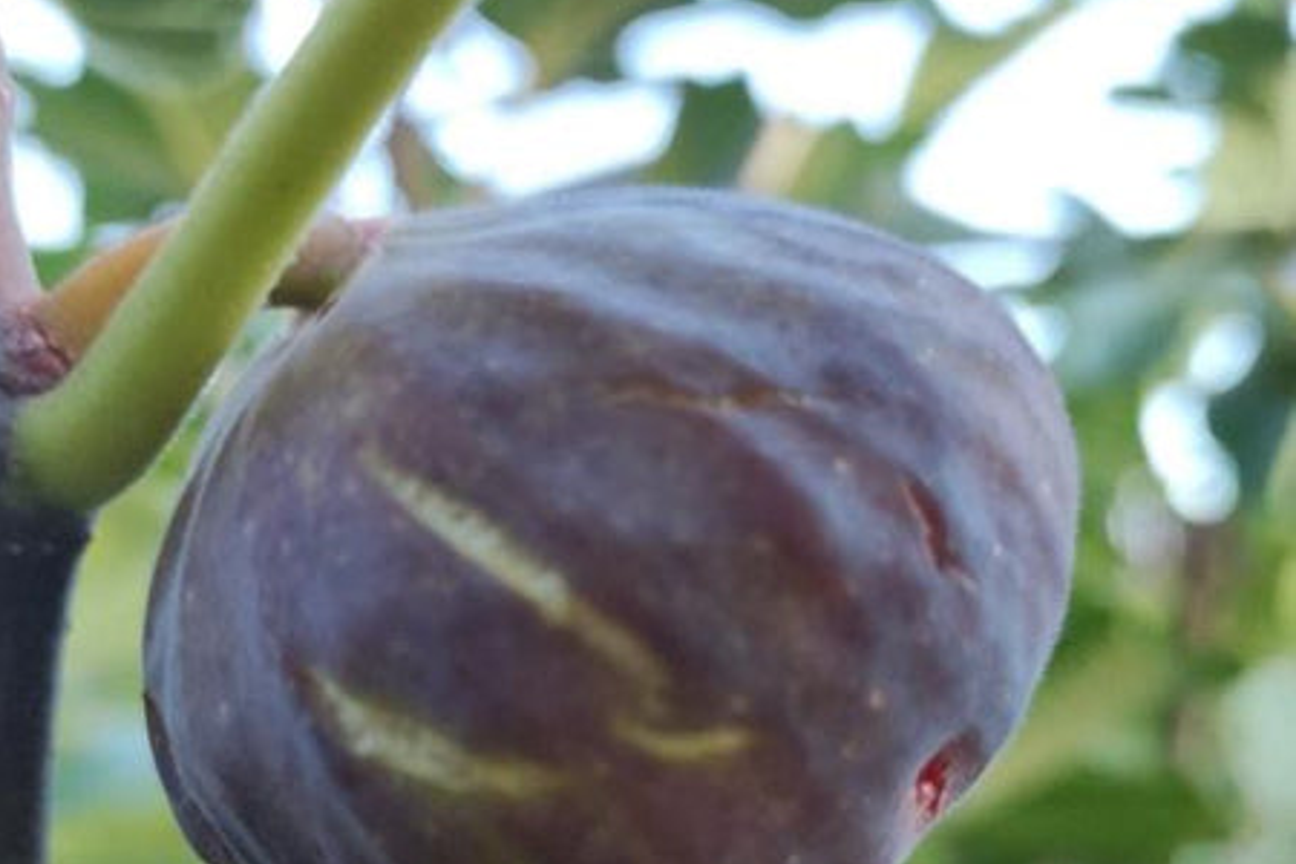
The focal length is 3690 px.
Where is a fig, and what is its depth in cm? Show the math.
Position in the image: (603, 594)
Edge pixels: (188, 828), (1035, 361)
Size in the image = sqrt((1035 - 188)^2 + (828 - 361)^2) = 967 px
Real size: about 5.0 cm
Distance from the camera = focal length * real size / size in the image = 3690 * 5.0 / 967 = 19.1 cm
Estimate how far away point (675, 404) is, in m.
0.19
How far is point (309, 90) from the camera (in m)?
0.18
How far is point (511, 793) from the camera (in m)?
0.19
